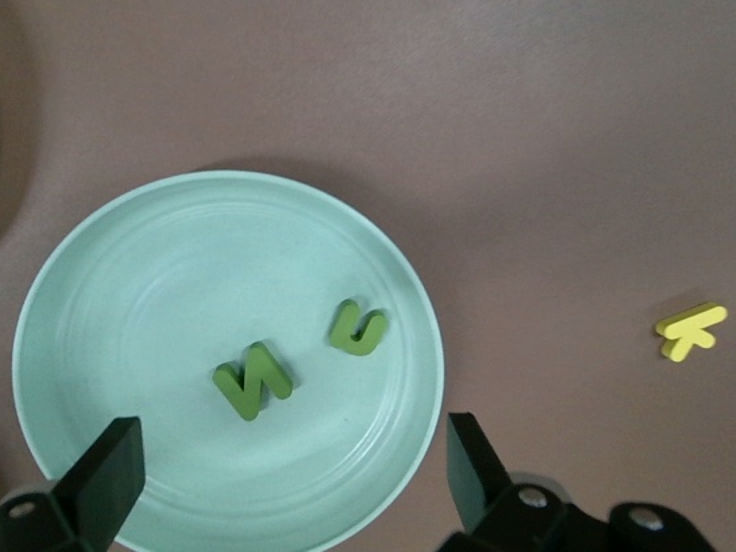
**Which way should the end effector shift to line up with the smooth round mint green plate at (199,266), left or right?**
left

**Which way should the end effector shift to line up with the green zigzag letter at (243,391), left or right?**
left

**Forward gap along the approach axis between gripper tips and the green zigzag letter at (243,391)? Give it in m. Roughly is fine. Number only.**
0.09

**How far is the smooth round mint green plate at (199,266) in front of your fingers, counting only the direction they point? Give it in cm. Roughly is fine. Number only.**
9

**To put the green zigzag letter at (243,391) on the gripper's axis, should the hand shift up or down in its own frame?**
down

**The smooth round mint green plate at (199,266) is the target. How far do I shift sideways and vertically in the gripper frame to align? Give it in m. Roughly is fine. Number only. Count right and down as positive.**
-0.05, -0.03

